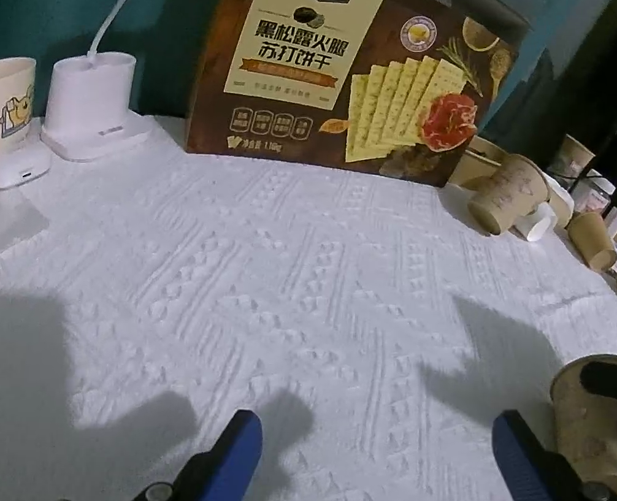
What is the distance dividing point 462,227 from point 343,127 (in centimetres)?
17.5

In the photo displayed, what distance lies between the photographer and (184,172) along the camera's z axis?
318 mm

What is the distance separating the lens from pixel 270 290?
236 mm

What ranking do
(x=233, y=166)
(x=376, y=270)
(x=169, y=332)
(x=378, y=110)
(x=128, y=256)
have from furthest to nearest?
(x=378, y=110) > (x=233, y=166) > (x=376, y=270) > (x=128, y=256) > (x=169, y=332)

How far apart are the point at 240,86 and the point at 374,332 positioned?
0.249 meters

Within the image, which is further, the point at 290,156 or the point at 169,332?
the point at 290,156

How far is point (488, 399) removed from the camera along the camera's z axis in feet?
0.702

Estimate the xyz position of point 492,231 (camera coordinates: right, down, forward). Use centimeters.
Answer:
(21.8, -2.9, 41.5)

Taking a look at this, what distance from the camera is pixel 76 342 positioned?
0.535 feet

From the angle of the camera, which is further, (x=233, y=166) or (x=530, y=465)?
(x=233, y=166)

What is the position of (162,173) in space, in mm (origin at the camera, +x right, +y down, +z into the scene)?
(-127, -69, 307)

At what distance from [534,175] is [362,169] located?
0.202 m

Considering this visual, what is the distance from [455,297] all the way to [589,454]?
0.170 metres

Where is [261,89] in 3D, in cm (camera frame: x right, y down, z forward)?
(-4.8, -15.1, 33.1)

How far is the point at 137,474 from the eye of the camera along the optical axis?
125mm

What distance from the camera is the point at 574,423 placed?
173 mm

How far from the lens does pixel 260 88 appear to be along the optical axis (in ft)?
1.085

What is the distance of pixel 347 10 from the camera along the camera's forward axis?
296 mm

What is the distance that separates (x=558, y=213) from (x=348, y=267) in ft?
1.333

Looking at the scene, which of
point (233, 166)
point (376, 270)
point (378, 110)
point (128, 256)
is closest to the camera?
point (128, 256)

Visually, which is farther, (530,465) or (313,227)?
(313,227)

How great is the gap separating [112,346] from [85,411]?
3.8 centimetres

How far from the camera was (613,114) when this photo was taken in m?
0.894
